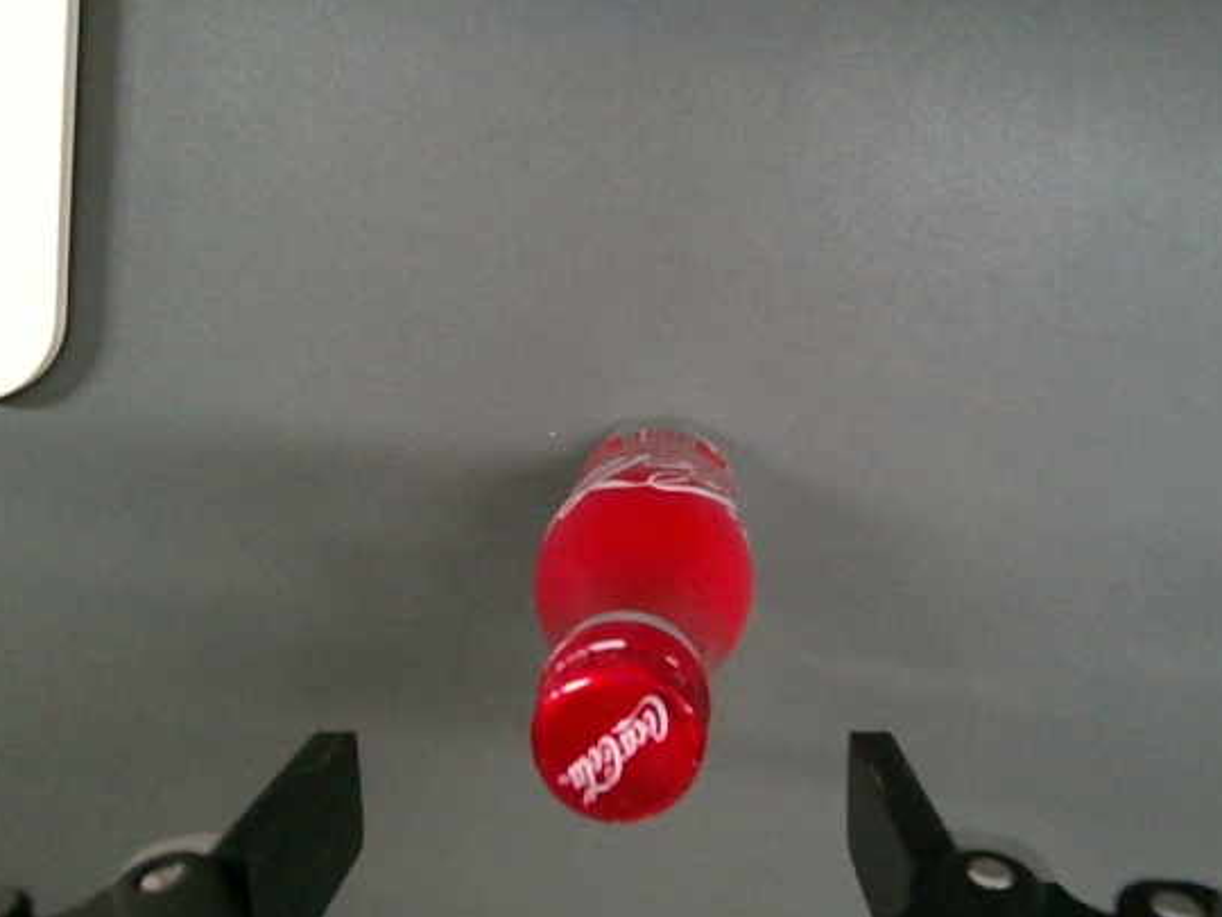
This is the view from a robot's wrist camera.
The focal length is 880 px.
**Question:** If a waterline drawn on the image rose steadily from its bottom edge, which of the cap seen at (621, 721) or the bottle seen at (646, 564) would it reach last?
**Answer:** The bottle.

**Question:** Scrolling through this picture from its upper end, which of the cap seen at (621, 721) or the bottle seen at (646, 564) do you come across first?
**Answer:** The bottle.

